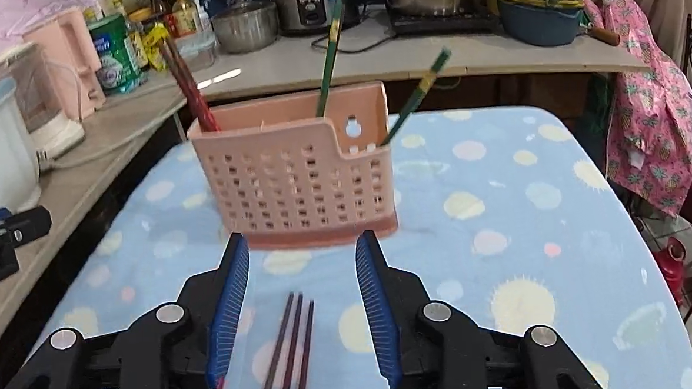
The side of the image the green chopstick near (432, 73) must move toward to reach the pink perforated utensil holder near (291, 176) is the left.
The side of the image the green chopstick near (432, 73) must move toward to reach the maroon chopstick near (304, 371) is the left.
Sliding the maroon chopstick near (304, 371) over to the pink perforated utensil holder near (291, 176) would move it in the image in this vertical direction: up.
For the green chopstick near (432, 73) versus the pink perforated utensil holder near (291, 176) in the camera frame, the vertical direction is up.
